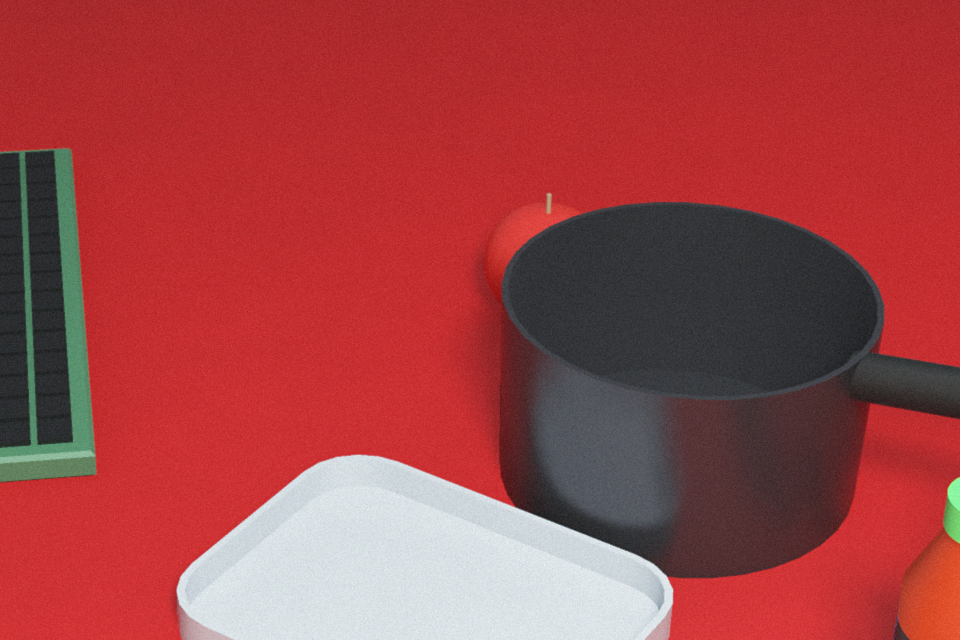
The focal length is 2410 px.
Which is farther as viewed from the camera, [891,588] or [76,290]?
[76,290]

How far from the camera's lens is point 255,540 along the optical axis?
41.52 inches

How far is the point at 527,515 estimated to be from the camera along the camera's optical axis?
3.470 feet

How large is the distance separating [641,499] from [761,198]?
35.8cm

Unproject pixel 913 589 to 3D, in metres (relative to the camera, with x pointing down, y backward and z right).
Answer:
(0.099, -0.884, 0.159)

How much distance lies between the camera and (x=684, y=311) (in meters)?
1.170

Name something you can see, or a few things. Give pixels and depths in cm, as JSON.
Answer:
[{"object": "pot", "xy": [697, 337], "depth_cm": 117.7}]

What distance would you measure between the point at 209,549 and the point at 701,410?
0.714 ft

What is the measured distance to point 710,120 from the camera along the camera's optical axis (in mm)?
1429

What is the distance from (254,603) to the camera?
1.023 metres

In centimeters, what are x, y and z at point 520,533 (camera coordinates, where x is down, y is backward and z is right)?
(9.4, -106.3, 1.8)

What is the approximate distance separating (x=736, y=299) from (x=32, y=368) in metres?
0.339

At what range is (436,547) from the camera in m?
1.060

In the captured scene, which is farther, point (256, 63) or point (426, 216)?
point (256, 63)

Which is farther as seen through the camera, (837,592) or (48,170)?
(48,170)

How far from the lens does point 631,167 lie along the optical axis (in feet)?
4.511

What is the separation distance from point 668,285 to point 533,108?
298mm

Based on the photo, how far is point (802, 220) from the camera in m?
1.328
